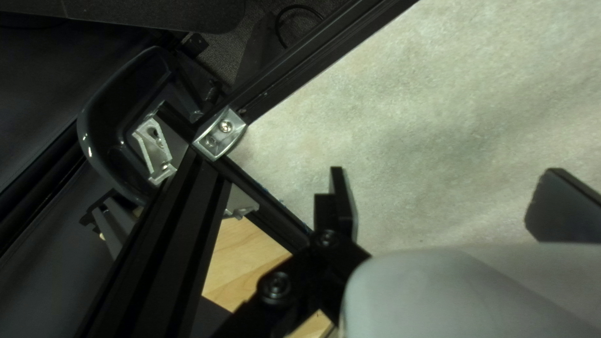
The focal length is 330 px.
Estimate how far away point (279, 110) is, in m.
0.224
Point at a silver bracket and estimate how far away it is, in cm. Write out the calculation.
Position in the image: (220, 133)
Opposite edges: (201, 151), (237, 115)
Apparent size = sqrt((237 - 201)^2 + (151 - 115)^2) = 51 px
Real size: about 3.4 cm
Depth = focal length * real size / apparent size = 330 * 3.4 / 51 = 22.0 cm
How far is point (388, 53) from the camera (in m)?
0.202
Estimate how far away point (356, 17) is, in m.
0.191
